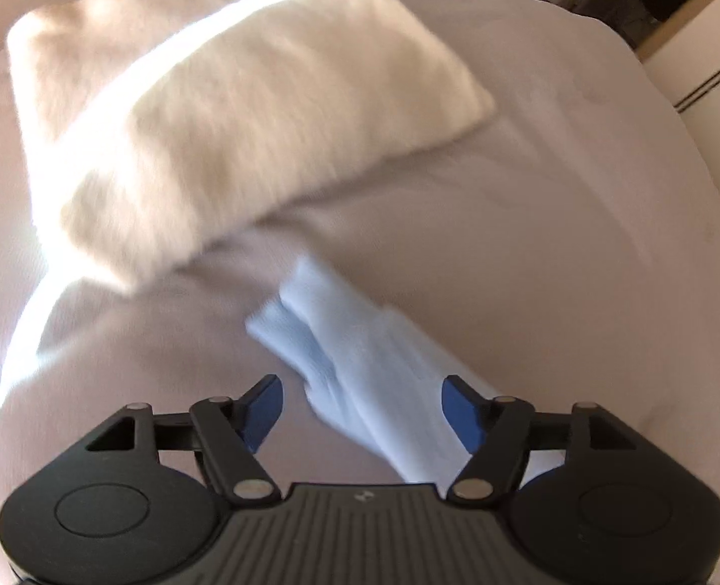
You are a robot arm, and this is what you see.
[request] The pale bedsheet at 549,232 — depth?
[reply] About 25.1 centimetres
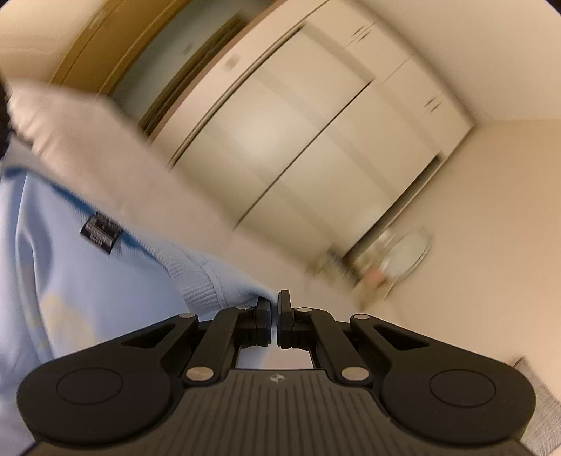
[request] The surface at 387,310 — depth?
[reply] About 116.8 centimetres
